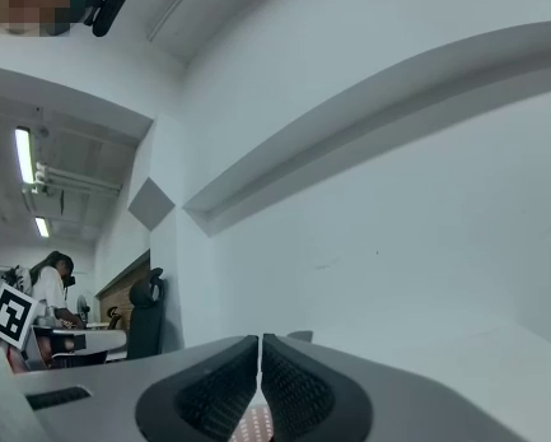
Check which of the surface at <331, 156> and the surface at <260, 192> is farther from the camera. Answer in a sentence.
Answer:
The more distant is the surface at <260, 192>.
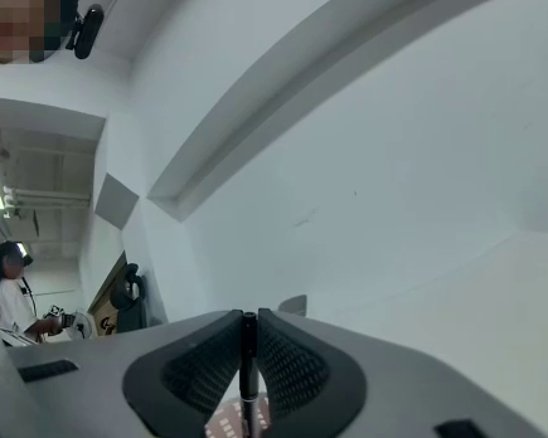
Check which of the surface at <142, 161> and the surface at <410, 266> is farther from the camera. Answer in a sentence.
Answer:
The more distant is the surface at <142, 161>.
